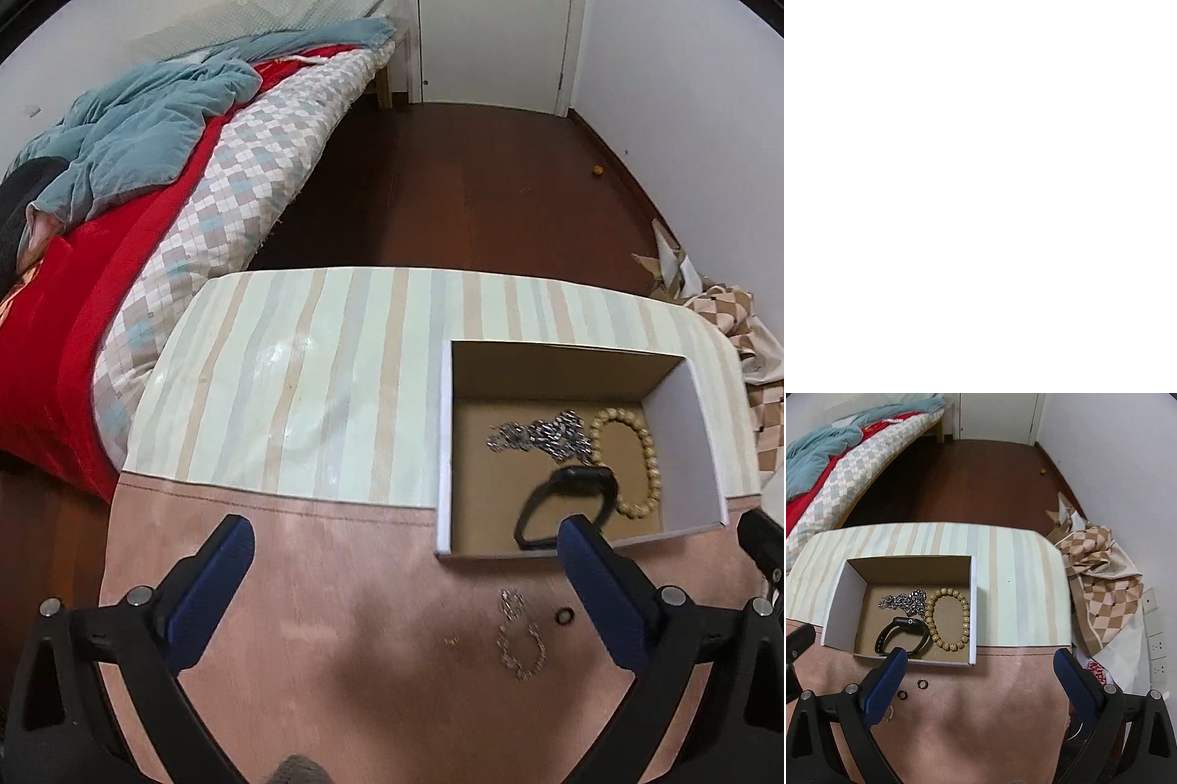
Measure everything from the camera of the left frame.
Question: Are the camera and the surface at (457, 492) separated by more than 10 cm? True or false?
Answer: true

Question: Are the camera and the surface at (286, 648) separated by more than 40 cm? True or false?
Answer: false

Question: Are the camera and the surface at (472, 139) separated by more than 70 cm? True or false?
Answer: true

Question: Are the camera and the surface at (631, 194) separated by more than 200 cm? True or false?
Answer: false

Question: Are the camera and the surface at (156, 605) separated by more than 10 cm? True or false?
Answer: false

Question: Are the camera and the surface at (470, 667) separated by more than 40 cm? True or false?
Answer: false

